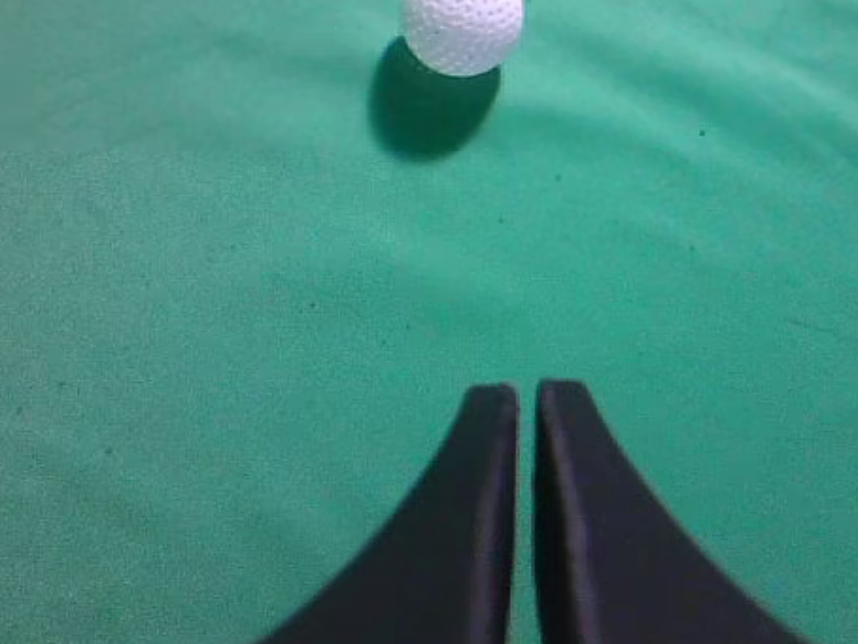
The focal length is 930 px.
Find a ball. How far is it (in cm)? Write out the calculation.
Pixel: (463, 6)
Edges: (403, 14), (522, 14)
Size in pixels = 522 - 403 = 119 px
True size ≈ 3.4 cm
Depth = focal length * true size / size in pixels = 930 * 3.4 / 119 = 26.6 cm
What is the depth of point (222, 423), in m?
0.252
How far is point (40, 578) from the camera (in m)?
0.237
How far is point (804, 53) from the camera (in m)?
0.295
